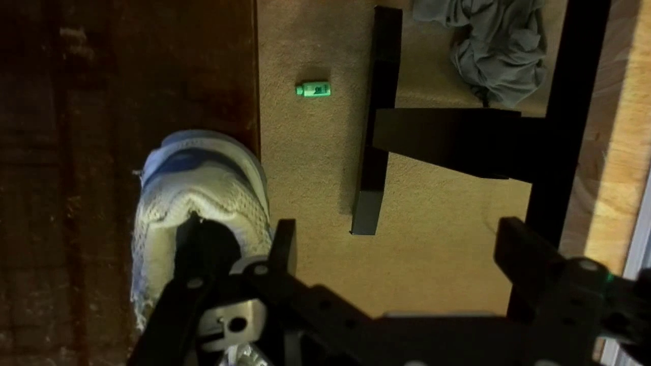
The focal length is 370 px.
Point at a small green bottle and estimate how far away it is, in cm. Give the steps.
Pixel: (313, 89)
Edge pixels: (295, 90), (330, 88)
Span in the image = √((330 - 295)² + (90 - 88)²) = 35 px
Actual span ≈ 9.8 cm
Depth = focal length · actual span / span in the image = 370 · 9.8 / 35 = 103.6 cm
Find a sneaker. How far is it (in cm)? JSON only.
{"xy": [202, 174], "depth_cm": 20.9}
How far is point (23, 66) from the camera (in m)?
0.25
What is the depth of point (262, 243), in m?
0.24
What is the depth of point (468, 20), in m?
1.10
